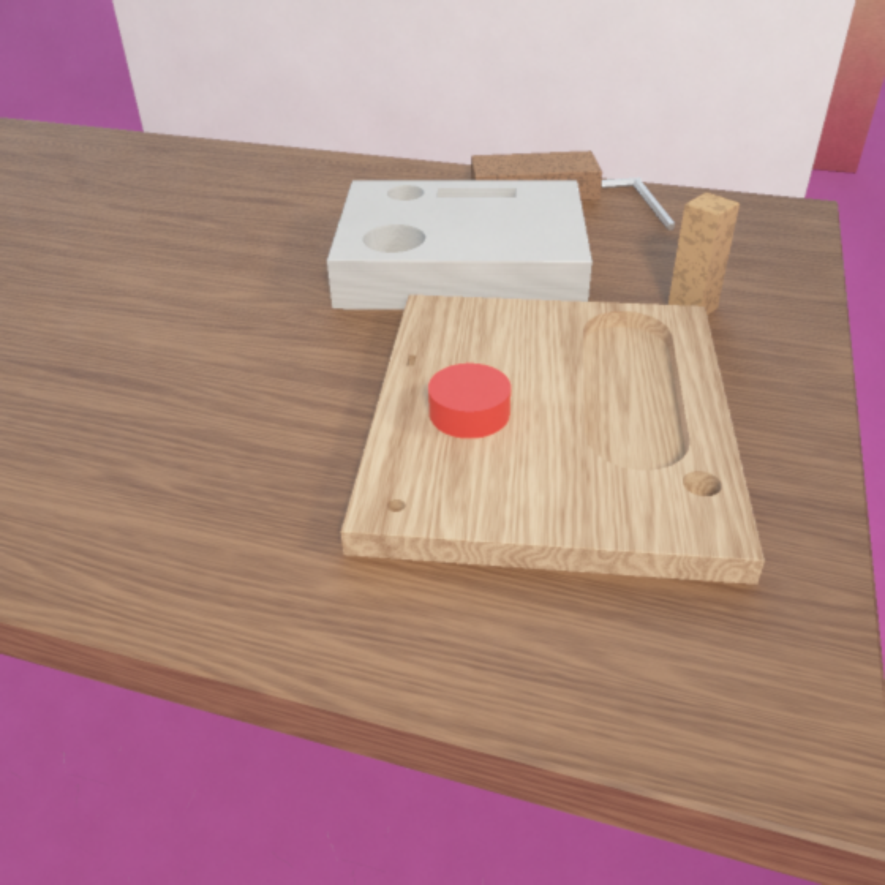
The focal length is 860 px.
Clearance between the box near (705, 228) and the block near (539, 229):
5.1 centimetres
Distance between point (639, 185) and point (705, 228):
20.1 centimetres
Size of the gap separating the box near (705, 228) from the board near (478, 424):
0.6 centimetres
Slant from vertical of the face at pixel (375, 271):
0°
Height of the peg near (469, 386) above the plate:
1.7 centimetres
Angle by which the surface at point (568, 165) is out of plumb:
89°
